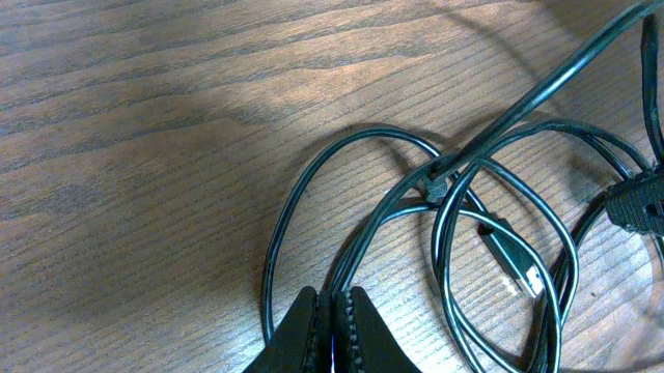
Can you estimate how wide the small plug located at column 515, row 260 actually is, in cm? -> 1.3 centimetres
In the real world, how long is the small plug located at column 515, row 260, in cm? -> 4.6 centimetres
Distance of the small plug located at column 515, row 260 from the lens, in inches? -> 6.4 inches
